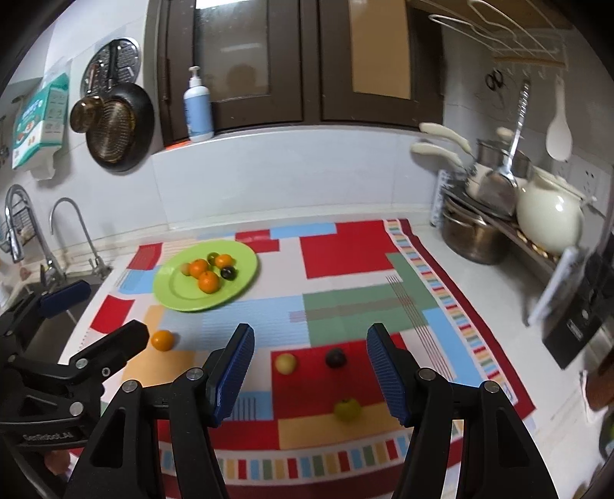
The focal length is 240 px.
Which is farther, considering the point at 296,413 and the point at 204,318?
the point at 204,318

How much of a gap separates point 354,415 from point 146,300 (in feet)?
1.36

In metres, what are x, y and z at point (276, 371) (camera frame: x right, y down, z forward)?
(-0.043, 0.136, 0.278)

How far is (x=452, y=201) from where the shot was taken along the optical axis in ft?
1.51

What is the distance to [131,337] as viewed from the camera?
9.0 cm

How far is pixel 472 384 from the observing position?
0.765 ft

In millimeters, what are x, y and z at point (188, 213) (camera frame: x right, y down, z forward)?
(-300, -124, 521)

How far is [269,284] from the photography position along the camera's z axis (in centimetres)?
41.8

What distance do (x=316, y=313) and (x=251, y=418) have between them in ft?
0.61

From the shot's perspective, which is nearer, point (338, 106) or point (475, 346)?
point (475, 346)

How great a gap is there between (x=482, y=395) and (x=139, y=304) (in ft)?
1.67

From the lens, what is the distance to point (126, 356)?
0.08 metres

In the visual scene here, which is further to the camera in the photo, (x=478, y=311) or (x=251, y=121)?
(x=251, y=121)

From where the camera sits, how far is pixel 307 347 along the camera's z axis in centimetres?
31.0

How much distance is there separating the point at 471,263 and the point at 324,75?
0.55 meters

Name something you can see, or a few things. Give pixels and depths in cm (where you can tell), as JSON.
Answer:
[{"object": "white spoon", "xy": [558, 131]}, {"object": "dark plum", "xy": [336, 357], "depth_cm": 27.1}, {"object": "cream teapot", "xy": [549, 219]}, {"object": "pump bottle", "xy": [198, 111], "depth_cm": 39.1}, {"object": "green plate", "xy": [173, 292], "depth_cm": 39.0}, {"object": "dark pan", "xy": [119, 127]}]

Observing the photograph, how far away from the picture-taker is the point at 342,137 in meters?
0.47

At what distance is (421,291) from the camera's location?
15.34 inches
